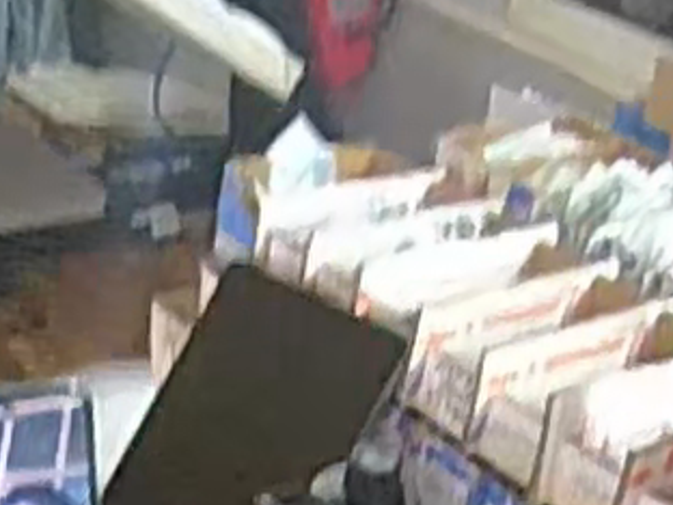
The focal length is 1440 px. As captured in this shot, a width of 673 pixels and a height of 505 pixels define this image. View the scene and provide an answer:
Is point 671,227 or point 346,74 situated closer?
point 671,227

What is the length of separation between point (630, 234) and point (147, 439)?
38.7 cm

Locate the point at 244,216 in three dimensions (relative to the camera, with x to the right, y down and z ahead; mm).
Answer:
(-70, -27, 1104)

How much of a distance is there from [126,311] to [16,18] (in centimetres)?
98.7

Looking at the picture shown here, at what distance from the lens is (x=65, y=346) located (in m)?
1.591

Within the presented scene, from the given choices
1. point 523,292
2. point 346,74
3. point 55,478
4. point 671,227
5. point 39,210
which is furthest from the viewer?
point 346,74

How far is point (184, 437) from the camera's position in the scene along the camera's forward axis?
1032 millimetres

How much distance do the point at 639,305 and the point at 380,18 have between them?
3.478 feet

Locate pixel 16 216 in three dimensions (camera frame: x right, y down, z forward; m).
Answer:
(-0.355, -0.039, 1.615)

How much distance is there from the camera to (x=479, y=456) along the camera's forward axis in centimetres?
90.4

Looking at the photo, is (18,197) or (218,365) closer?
(218,365)

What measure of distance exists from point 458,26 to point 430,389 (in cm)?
96.1

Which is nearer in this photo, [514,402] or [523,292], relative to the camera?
[514,402]

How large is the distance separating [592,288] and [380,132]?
958 mm

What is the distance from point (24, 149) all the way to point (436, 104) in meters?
0.519

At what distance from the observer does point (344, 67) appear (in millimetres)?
1943

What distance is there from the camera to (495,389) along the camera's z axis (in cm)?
89.5

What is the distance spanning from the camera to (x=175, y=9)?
1.622m

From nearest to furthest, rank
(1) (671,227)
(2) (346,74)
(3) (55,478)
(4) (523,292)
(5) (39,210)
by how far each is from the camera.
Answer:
1. (3) (55,478)
2. (4) (523,292)
3. (1) (671,227)
4. (5) (39,210)
5. (2) (346,74)

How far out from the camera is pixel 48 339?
5.195 ft

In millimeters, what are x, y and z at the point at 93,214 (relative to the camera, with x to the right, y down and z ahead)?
(-274, -42, 1642)

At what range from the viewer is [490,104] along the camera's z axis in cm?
180.7

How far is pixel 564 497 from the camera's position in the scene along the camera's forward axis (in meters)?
0.847
